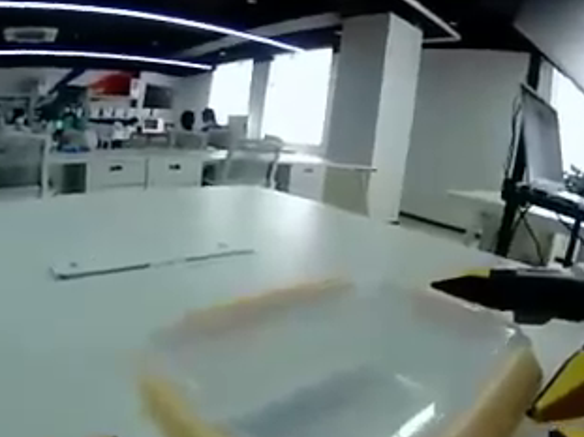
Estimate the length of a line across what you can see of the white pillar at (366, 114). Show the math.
Physical span ≈ 105.9 cm
Endpoints: (330, 110), (412, 121)
Span in the image = √((412 − 330)² + (121 − 110)²) = 83 px
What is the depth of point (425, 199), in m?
5.251
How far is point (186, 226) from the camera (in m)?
0.691
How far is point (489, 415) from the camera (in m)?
0.146
